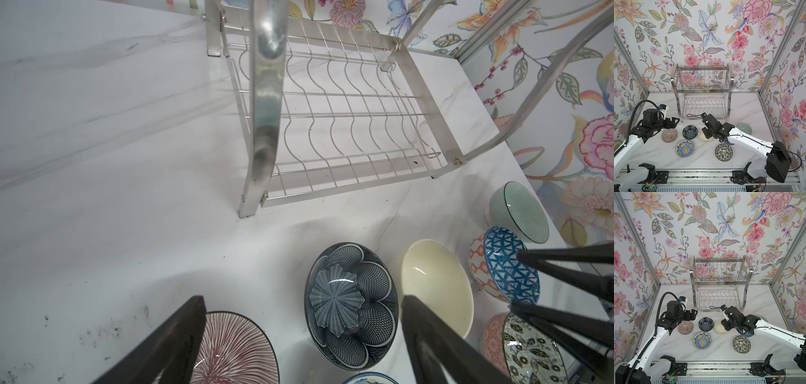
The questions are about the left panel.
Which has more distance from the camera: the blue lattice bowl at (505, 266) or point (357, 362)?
The blue lattice bowl at (505, 266), it's more distant.
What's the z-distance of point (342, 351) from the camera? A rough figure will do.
It's about 23 centimetres away.
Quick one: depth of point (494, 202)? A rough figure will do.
42 centimetres or so.
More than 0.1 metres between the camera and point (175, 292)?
yep
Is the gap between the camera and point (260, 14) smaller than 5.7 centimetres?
nope
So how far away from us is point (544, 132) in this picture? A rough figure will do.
Roughly 58 centimetres.
